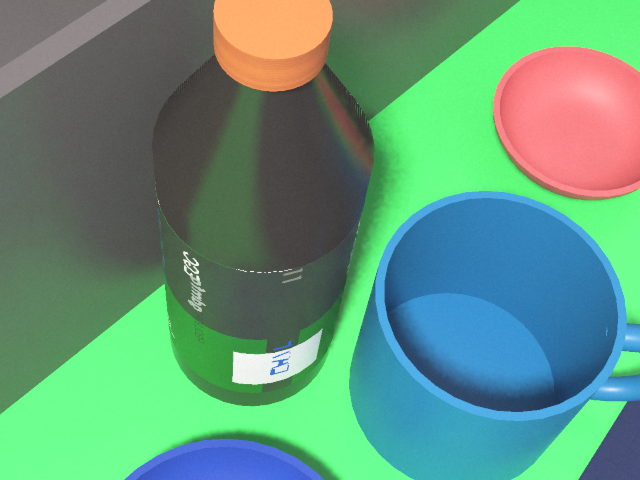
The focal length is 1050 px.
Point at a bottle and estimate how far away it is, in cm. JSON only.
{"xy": [259, 202], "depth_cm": 29.3}
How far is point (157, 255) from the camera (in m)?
0.415
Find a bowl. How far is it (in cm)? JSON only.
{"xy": [572, 122], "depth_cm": 49.5}
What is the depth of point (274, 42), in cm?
26.0
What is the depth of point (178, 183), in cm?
30.1
